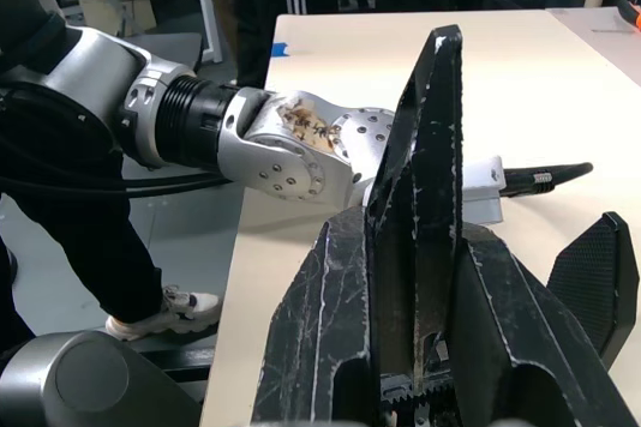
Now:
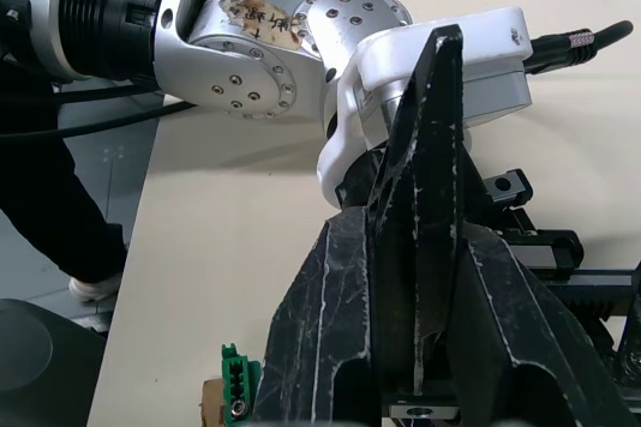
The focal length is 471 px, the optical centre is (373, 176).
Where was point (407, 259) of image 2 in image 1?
on the gripper
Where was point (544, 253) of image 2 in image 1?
hidden
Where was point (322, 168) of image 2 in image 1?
hidden
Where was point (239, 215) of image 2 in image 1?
hidden
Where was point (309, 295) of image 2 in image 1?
on the gripper
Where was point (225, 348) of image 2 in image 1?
hidden
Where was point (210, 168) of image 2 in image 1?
[287, 237]
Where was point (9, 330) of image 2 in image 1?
[96, 359]
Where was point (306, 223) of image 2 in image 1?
hidden
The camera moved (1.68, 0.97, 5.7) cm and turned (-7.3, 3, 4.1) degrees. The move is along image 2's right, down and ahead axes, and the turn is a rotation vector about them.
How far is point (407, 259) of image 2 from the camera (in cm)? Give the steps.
Same point in image 1: it moves with the camera, so can't triangulate
Estimated depth ≈ 7.8 cm
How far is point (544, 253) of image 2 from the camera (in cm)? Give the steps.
Same point in image 1: hidden, so can't triangulate
Estimated depth ≈ 12.4 cm
